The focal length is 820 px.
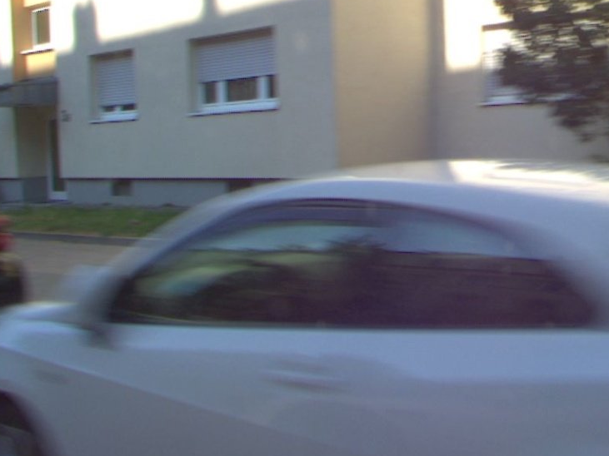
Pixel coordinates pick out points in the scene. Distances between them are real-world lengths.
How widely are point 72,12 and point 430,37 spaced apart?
8478 mm

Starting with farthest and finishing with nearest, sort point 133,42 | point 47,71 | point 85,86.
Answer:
1. point 47,71
2. point 85,86
3. point 133,42

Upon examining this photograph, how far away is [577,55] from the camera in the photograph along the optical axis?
9295 mm

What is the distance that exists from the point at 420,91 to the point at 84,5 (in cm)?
807

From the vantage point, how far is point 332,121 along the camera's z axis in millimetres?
13378

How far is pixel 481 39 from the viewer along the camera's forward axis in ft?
46.3

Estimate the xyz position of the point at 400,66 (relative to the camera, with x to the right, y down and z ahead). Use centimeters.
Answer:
(167, -271, 1430)

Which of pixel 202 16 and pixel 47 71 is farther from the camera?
pixel 47 71

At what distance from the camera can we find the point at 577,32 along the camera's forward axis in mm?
9631

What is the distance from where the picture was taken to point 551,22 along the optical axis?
9925 mm

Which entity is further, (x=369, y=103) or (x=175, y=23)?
(x=175, y=23)

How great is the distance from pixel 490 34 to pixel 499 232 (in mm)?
12676

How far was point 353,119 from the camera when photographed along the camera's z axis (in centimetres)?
1356

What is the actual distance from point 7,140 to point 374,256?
20734 mm

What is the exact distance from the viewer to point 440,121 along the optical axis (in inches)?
587

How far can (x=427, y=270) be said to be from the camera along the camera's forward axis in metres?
2.64

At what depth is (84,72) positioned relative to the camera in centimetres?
1890

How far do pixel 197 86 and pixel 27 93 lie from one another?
15.9ft

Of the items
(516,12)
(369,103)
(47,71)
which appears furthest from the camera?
(47,71)

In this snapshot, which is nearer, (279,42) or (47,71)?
(279,42)

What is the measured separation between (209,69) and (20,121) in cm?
722

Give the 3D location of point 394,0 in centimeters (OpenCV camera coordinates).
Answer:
(155, -381, 1411)

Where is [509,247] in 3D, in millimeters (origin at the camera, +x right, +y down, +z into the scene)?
(548, 55, 2151)
